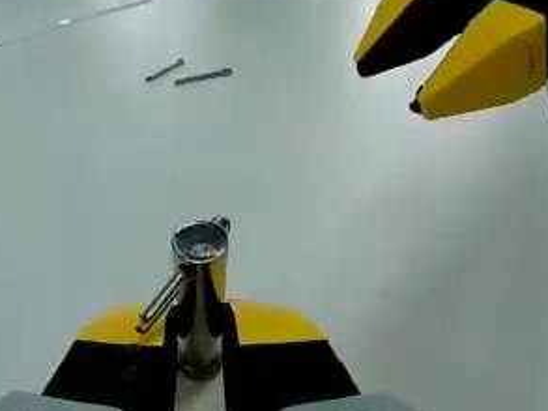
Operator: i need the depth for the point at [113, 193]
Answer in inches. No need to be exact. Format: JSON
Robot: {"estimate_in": 8}
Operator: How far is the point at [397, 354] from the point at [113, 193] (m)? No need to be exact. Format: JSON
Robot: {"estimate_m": 0.15}
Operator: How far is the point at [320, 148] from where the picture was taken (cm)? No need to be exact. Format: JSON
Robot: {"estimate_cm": 25}
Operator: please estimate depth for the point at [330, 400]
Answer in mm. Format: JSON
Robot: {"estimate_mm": 69}
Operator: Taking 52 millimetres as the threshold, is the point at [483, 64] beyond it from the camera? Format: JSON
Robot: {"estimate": true}
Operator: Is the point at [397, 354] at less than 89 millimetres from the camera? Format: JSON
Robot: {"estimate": false}
